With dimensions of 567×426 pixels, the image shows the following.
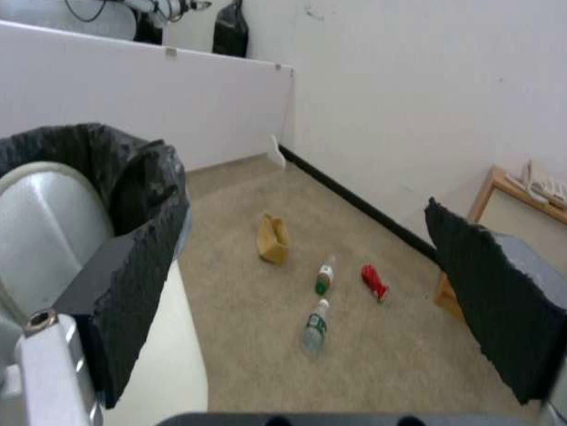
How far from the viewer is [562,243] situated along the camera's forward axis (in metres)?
1.019

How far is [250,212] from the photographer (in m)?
1.337

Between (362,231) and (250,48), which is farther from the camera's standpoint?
(250,48)

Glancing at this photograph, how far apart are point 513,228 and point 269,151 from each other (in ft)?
4.034

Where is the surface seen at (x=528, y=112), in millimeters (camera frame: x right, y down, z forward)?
(1017, -313, 1252)

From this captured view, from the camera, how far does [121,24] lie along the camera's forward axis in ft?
4.484

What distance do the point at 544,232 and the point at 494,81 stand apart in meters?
0.540

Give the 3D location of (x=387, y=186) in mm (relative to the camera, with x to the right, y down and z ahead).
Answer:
(559, -104, 1611)

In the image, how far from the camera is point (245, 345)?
83.1 centimetres

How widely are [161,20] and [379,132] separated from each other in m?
1.156

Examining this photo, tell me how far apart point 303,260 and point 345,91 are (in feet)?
2.757

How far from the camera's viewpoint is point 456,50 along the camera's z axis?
135.7cm

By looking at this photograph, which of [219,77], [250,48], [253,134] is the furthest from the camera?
[250,48]

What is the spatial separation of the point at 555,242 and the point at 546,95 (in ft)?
1.589

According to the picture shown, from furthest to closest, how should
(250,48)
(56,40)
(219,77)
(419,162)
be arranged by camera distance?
(250,48)
(419,162)
(219,77)
(56,40)

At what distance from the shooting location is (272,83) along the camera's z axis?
5.515 ft

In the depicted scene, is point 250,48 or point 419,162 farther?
point 250,48

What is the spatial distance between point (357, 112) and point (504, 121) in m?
0.663

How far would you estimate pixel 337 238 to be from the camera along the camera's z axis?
1.408m

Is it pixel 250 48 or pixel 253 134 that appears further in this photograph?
pixel 250 48

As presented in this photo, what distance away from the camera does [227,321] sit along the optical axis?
87.3 cm

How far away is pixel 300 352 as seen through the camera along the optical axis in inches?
34.18

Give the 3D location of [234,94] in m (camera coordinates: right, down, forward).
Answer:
(-0.235, -0.429, 1.460)
